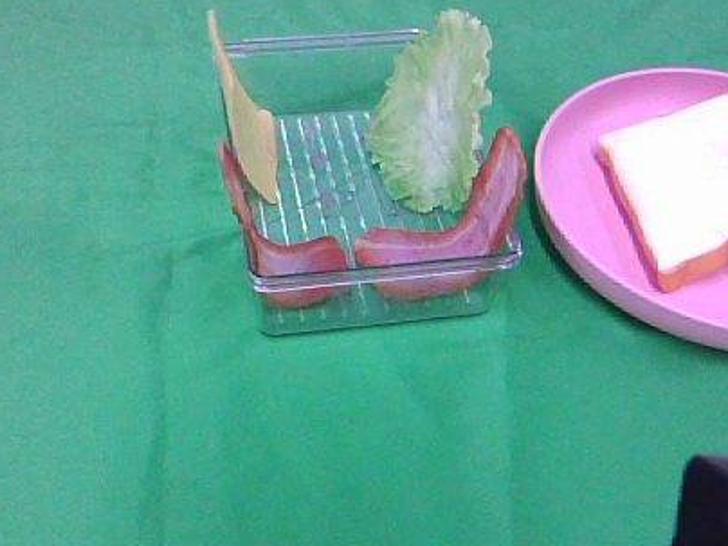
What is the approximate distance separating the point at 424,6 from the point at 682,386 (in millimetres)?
343

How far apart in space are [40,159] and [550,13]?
14.72 inches

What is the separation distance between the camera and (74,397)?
0.41 metres

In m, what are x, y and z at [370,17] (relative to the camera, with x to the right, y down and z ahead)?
(0.004, -0.182, 0.638)

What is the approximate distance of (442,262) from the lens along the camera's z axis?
0.44m

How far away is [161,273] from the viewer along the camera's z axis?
46.8cm

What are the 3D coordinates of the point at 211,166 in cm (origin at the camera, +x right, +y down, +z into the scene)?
(-9.0, -6.3, 52.5)

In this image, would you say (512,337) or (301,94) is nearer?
(512,337)

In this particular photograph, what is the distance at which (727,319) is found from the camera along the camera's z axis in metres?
0.47

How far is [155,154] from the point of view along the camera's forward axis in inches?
20.80

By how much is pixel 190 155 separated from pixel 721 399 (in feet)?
1.05

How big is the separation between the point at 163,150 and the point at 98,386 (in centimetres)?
17.1

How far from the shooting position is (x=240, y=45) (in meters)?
0.53

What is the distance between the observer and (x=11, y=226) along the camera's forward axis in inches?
18.95

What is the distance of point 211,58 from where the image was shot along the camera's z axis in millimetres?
593

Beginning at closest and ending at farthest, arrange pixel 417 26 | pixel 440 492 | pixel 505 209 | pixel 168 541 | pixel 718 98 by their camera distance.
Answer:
pixel 168 541, pixel 440 492, pixel 505 209, pixel 718 98, pixel 417 26

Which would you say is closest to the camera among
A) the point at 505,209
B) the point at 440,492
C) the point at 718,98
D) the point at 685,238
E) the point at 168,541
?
the point at 168,541

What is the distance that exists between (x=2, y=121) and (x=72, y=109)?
42 millimetres

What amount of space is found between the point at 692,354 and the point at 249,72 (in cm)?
29.6

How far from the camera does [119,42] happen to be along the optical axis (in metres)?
0.60

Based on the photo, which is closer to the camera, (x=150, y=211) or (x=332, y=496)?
(x=332, y=496)

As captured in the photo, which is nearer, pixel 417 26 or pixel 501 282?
pixel 501 282

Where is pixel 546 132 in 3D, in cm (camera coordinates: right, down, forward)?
(10.5, -8.1, 52.2)
